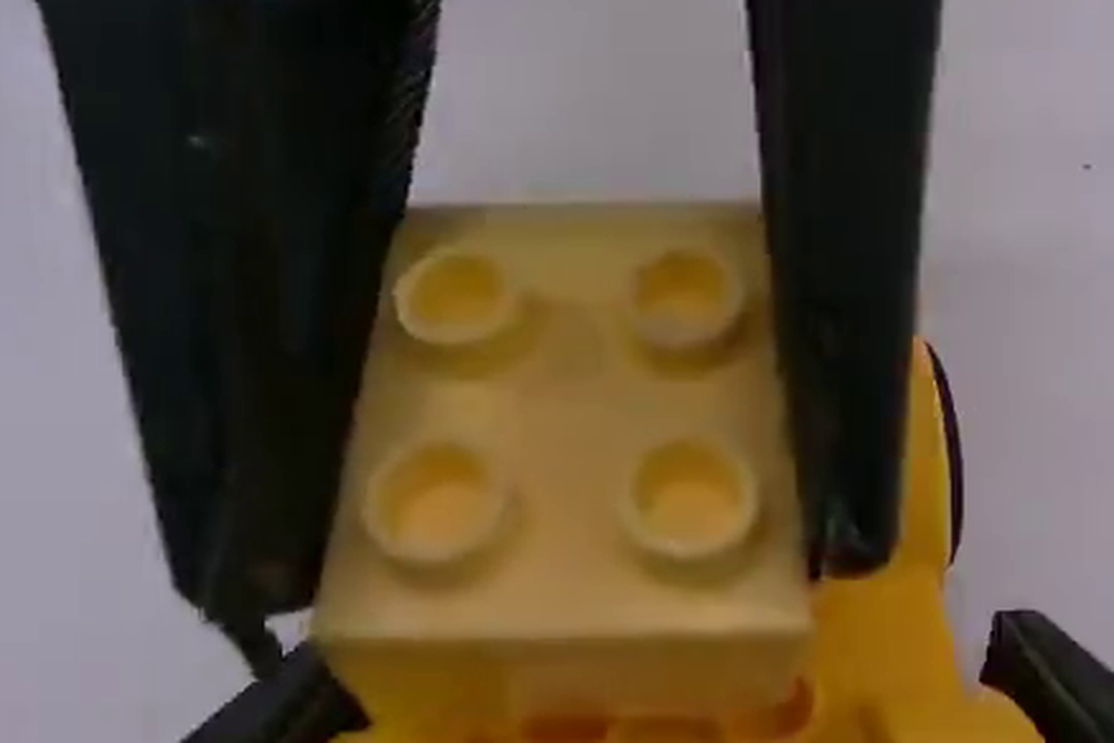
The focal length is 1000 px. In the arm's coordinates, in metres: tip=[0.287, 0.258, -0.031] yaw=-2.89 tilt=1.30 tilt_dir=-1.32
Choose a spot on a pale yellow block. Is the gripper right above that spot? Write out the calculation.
Pale yellow block: at (576, 385)
Going straight down, the gripper lands at: (699, 672)
Error right in the image ≈ -0.007 m
Error up in the image ≈ 0.003 m
Image right, in the arm's axes = (cos(yaw), sin(yaw)) = (cos(-2.89), sin(-2.89)) = (-0.969, -0.249)
Image up, in the arm's axes = (-sin(yaw), cos(yaw)) = (0.249, -0.969)
Move = error right * image right + error up * image up = -0.007 * (-0.969, -0.249) + 0.003 * (0.249, -0.969) = (0.008, -0.001) m
Target = tip + move = (0.287, 0.258) + (0.008, -0.001) = (0.295, 0.257) m
Distance to move = sqrt(0.008^2 + (-0.001)^2) = 0.008 m
Lined up (within 0.02 m)? 0.008 < 0.02, so yes
